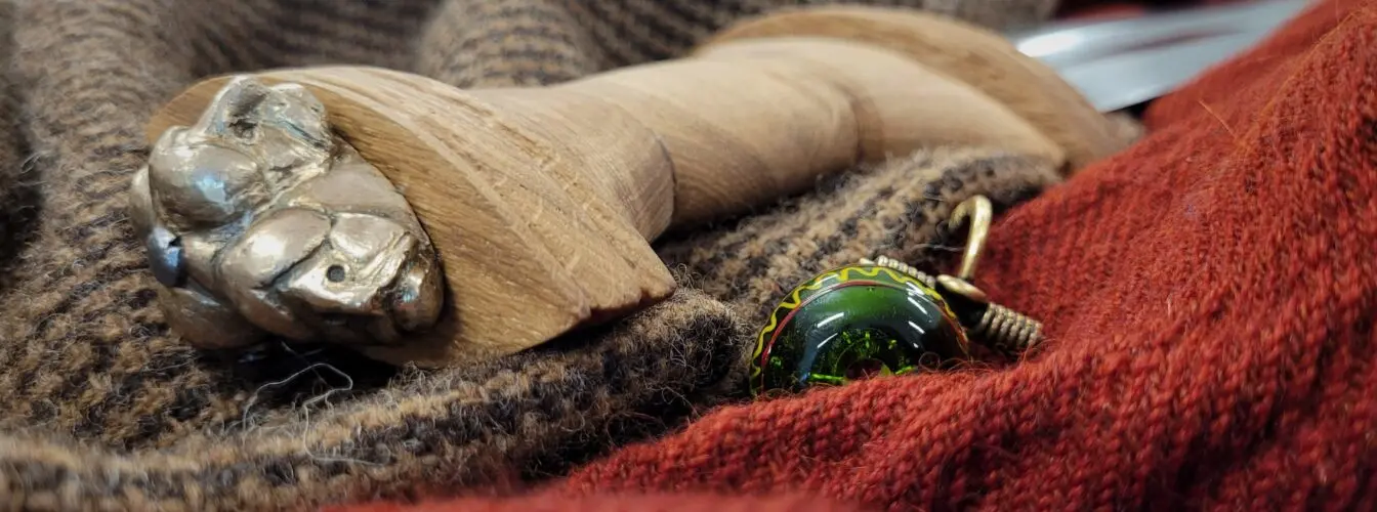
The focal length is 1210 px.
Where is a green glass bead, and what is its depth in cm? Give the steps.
Location: (852, 331)
Endpoints: (756, 350), (952, 314)
Size in the image = √((952 - 756)² + (350 - 314)²) = 199 px
Actual size ≈ 2.2 cm
Distance = focal length × actual size / size in the image = 1210 × 2.2 / 199 = 13.4 cm
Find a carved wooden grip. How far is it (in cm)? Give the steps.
Location: (624, 164)
Endpoints: (149, 136), (1072, 130)
Size in the image = √((1072 - 149)² + (136 - 130)²) = 923 px
Actual size ≈ 10.5 cm
Distance = focal length × actual size / size in the image = 1210 × 10.5 / 923 = 13.8 cm
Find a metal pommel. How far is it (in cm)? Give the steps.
Location: (281, 228)
Endpoints: (149, 157), (439, 316)
Size in the image = √((439 - 149)² + (316 - 157)²) = 331 px
Actual size ≈ 3.3 cm
Distance = focal length × actual size / size in the image = 1210 × 3.3 / 331 = 12.1 cm
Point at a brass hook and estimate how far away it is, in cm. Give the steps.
Location: (977, 230)
Endpoints: (968, 280), (976, 196)
Size in the image = √((976 - 968)² + (280 - 196)²) = 84 px
Actual size ≈ 1.1 cm
Distance = focal length × actual size / size in the image = 1210 × 1.1 / 84 = 15.8 cm
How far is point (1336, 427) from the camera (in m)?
0.11
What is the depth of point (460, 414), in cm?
11.8
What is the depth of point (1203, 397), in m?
0.11
